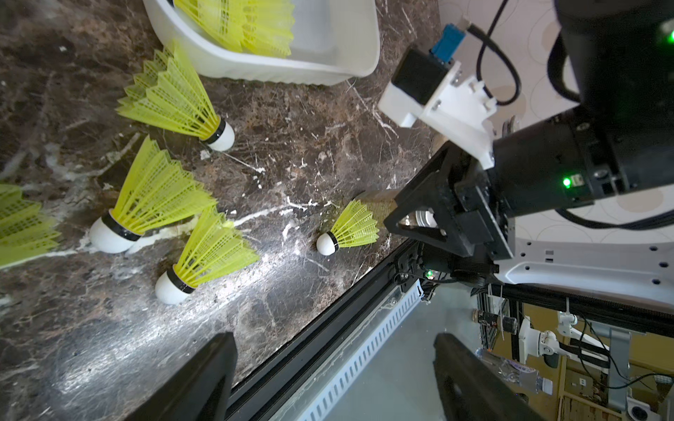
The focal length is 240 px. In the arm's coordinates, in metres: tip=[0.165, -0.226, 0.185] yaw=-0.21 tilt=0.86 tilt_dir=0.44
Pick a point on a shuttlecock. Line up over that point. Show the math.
Shuttlecock: at (162, 195)
Where the gripper would land: (220, 276)
Gap right in the picture ≈ -0.041 m
Gap up in the picture ≈ 0.062 m
Picture right, in the arm's axes = (cos(yaw), sin(yaw)) = (cos(-0.21), sin(-0.21)) = (0.978, -0.208)
Picture up, in the arm's axes = (-sin(yaw), cos(yaw)) = (0.208, 0.978)
Move = gap right × picture right + gap up × picture up = -0.041 × (0.978, -0.208) + 0.062 × (0.208, 0.978) = (-0.027, 0.069) m
Goal = tip + move = (0.165, -0.226) + (-0.027, 0.069) = (0.138, -0.157) m
Length of the move = √((-0.027)² + 0.069²) = 0.074 m
Lined up before the move (within 0.02 m)? 0.074 ≥ 0.02, so no
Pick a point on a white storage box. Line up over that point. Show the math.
White storage box: at (335, 29)
Where the gripper would land: (220, 276)
Gap right in the picture ≈ 0.159 m
Gap up in the picture ≈ 0.289 m
Picture right, in the arm's axes = (cos(yaw), sin(yaw)) = (cos(-0.21), sin(-0.21)) = (0.978, -0.208)
Picture up, in the arm's axes = (-sin(yaw), cos(yaw)) = (0.208, 0.978)
Move = gap right × picture right + gap up × picture up = 0.159 × (0.978, -0.208) + 0.289 × (0.208, 0.978) = (0.216, 0.250) m
Goal = tip + move = (0.165, -0.226) + (0.216, 0.250) = (0.381, 0.024) m
Length of the move = √(0.216² + 0.250²) = 0.330 m
Lined up before the move (within 0.02 m)? 0.330 ≥ 0.02, so no
